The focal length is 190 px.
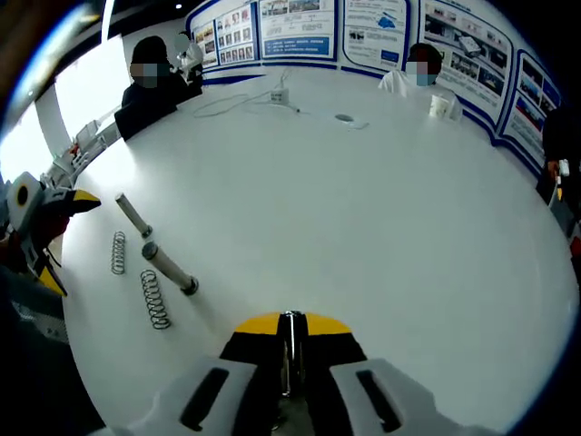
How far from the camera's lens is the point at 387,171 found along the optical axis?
8.69 inches

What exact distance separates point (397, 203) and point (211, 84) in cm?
441.0

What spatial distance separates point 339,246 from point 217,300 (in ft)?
0.346

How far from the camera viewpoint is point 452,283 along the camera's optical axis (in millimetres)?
124

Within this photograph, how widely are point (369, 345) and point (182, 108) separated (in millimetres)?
782

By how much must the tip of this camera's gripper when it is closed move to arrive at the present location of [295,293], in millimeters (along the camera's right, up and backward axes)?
(-3, 12, -6)

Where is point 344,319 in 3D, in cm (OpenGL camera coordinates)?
(3.5, -6.5, -11.8)

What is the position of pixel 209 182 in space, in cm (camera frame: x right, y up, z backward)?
(-10.3, 5.2, -21.3)

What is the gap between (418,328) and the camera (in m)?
0.106

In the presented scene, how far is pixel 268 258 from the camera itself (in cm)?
15.0

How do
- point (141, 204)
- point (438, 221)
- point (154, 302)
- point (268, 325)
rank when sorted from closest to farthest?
1. point (268, 325)
2. point (154, 302)
3. point (438, 221)
4. point (141, 204)

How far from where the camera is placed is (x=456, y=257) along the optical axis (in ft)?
0.459

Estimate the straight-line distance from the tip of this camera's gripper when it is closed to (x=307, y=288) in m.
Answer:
0.018

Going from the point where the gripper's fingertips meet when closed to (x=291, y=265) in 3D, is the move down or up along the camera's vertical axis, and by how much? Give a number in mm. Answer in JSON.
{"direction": "up", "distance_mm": 30}

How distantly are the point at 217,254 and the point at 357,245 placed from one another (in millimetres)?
118

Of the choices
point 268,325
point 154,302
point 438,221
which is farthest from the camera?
point 438,221

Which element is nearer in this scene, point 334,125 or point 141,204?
point 141,204

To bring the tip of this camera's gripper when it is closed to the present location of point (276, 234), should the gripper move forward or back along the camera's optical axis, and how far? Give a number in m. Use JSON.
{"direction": "forward", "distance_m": 0.038}

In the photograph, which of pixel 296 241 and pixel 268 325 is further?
pixel 296 241

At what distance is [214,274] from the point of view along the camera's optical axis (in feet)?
0.461

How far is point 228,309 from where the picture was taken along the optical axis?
12.3 centimetres

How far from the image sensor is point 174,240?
161 mm

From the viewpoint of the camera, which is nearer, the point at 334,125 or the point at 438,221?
the point at 438,221

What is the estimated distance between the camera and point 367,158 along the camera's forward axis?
23.8cm

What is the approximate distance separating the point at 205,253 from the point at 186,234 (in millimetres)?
34

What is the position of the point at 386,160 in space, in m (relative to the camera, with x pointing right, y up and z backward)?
(0.132, 0.091, -0.238)

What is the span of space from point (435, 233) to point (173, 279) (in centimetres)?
23.6
